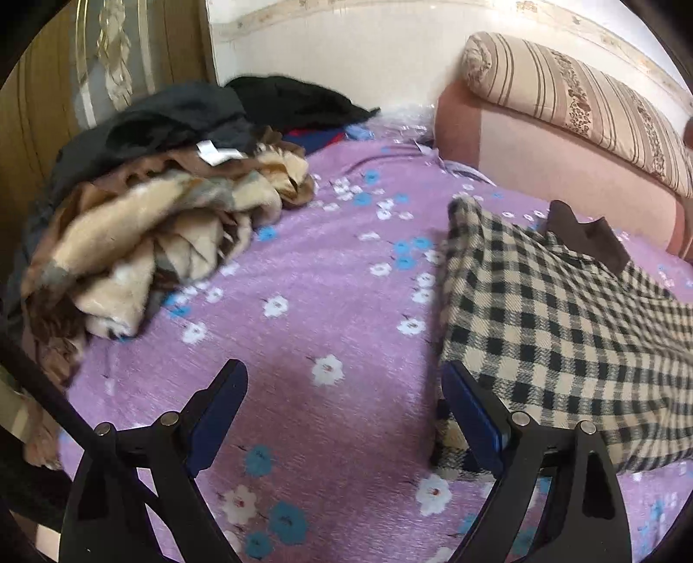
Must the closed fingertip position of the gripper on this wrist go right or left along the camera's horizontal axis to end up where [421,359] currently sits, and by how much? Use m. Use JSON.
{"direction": "right", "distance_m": 0.057}

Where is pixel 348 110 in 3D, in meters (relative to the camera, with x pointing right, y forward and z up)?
(0.008, 0.574, 0.458)

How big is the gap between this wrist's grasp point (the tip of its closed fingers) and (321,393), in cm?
5.7

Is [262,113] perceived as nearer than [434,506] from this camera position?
No

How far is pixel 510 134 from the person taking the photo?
39.9cm

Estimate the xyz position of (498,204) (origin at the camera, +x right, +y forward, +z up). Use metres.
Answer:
(0.254, 0.373, 0.141)

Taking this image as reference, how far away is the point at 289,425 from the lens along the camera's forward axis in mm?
154

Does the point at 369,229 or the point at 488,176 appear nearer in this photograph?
the point at 369,229

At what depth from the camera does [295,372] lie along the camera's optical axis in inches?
7.21

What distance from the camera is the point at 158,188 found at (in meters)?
0.170

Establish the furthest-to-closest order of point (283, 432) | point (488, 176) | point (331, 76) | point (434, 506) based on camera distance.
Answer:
point (331, 76)
point (488, 176)
point (283, 432)
point (434, 506)

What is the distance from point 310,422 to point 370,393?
4.4 cm

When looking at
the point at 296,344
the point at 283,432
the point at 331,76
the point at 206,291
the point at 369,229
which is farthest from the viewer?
the point at 331,76

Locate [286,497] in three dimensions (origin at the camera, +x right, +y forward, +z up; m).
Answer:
(-0.034, 0.118, -0.122)

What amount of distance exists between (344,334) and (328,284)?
2.32 inches

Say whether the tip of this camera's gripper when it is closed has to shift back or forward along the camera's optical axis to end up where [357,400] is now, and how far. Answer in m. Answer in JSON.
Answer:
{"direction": "forward", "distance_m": 0.036}

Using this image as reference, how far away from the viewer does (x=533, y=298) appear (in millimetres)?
170

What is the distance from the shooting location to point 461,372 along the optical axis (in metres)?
0.096

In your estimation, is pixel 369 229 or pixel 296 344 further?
pixel 369 229

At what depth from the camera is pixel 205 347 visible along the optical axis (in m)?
0.199

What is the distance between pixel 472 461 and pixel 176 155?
0.319m

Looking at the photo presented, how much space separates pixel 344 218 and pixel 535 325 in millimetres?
254

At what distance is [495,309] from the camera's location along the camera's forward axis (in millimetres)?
170

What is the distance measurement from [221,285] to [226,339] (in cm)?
7.4

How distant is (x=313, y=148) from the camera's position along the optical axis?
46.9 centimetres

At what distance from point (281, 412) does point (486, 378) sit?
0.134 meters

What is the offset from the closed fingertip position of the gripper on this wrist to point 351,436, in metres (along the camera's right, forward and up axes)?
(0.004, 0.018, -0.057)
